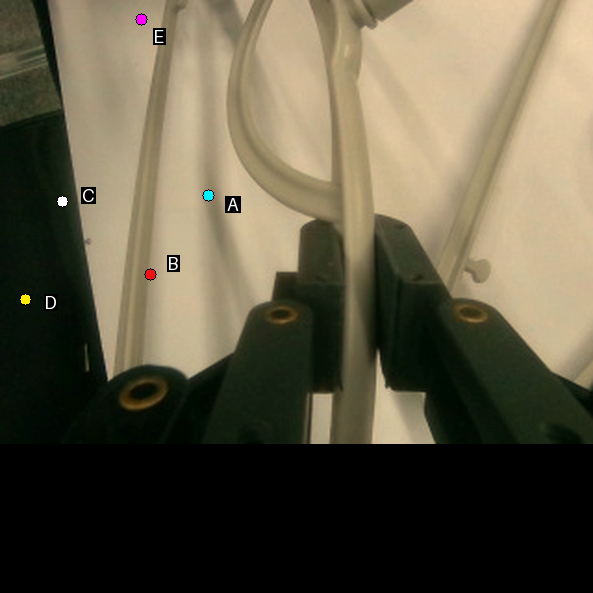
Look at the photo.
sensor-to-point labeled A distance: 20.3 centimetres
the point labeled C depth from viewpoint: 25.8 centimetres
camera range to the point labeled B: 18.8 centimetres
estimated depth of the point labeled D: 22.1 centimetres
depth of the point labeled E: 26.5 centimetres
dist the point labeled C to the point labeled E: 12.8 centimetres
